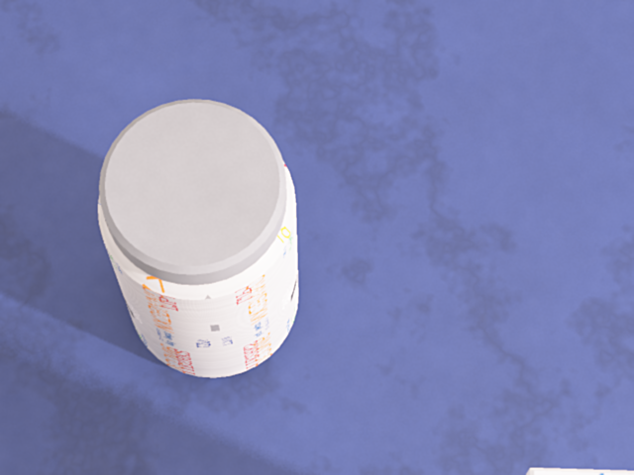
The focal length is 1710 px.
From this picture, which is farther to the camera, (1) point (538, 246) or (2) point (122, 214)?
(1) point (538, 246)

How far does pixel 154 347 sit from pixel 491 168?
0.485 ft

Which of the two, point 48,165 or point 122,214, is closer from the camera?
point 122,214

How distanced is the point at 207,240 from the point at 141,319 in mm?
77

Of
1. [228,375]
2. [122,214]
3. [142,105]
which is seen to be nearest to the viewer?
[122,214]

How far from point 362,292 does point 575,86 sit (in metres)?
0.12

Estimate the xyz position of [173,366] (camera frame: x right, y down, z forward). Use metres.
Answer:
(-0.052, 0.047, 0.620)

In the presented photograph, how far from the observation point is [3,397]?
62.5 centimetres

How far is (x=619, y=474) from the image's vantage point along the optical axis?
367 mm

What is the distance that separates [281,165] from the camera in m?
0.52

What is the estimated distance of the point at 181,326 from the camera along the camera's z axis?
56.0 cm

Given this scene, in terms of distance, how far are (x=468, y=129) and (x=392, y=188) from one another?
38 millimetres

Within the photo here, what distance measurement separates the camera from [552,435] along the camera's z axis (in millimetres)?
621

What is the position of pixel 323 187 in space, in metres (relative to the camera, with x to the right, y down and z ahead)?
(0.002, -0.019, 0.652)

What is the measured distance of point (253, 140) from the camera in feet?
1.72

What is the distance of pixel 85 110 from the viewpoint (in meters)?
0.66

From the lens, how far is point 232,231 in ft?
1.69
